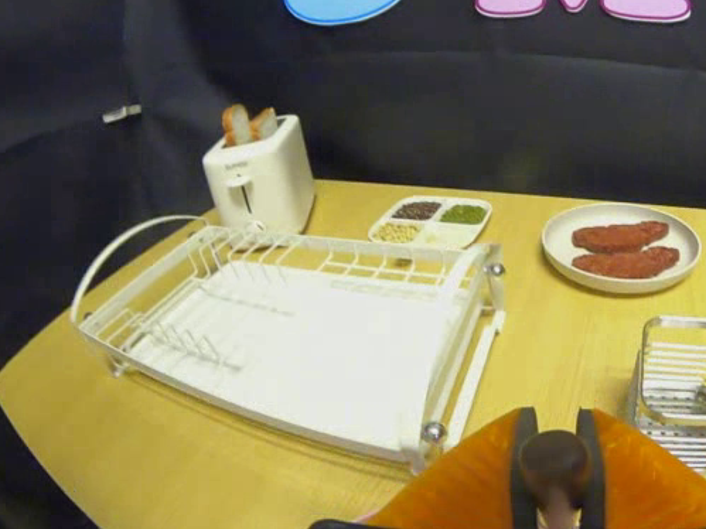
**Question:** Estimate the true distance between the orange plate located at <662, 485> and the white dish rack located at <294, 337>.
**Answer:** About 42.6 centimetres

**Question:** Estimate the true distance between the surface at <648, 74> and the surface at <314, 101>.
**Answer:** About 57.8 centimetres

**Question:** Estimate the true distance between the surface at <679, 422> and the surface at <667, 236>.
**Answer:** About 37.6 centimetres

**Question:** Estimate the true distance between the surface at <504, 399> and the surface at <562, 289>.
**Answer:** About 18.0 centimetres

**Question:** From where this photo was taken, how far away is the orange plate located at <662, 485>?
**Answer:** About 7.7 centimetres

**Question:** What's the depth of the white dish rack located at <294, 337> in this frame?
**Answer:** About 48.3 centimetres

**Question:** What's the range from the camera to the surface at <562, 289>?
**Answer:** About 46.3 centimetres

